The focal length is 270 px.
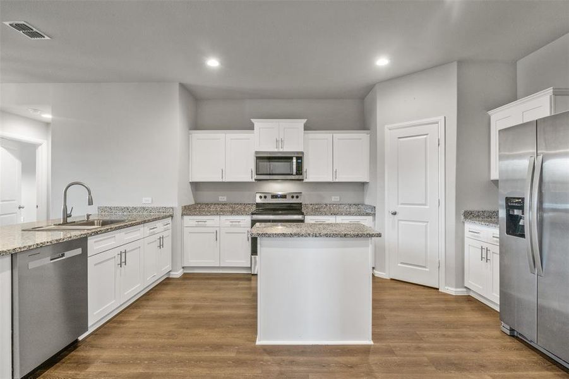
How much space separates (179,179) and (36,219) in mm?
3610

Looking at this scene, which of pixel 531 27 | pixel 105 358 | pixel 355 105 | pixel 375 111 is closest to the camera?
pixel 105 358

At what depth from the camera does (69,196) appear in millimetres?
3945

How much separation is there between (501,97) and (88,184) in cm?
569

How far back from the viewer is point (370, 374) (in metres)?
1.87

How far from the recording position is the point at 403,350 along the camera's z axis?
2.15 m

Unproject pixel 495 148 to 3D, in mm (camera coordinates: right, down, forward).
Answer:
(2473, -485, 3152)

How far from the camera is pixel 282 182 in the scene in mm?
4758

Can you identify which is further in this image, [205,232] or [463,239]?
[205,232]

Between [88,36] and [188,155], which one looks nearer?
[88,36]

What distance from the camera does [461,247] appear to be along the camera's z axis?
331 centimetres

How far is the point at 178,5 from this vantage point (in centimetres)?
225

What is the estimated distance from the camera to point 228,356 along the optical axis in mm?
2068

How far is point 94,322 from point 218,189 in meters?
2.72

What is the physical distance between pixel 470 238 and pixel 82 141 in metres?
5.36

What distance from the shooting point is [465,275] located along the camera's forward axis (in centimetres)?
325

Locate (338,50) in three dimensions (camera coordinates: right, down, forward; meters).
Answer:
(0.60, -1.55, 3.00)

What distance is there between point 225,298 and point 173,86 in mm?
3055

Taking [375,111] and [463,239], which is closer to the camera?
[463,239]

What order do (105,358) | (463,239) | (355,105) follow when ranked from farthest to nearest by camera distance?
(355,105)
(463,239)
(105,358)

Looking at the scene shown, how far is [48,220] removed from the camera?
2996 millimetres

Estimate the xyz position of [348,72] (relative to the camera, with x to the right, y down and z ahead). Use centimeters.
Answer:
(86, -157, 361)

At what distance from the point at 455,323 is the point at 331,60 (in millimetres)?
3116
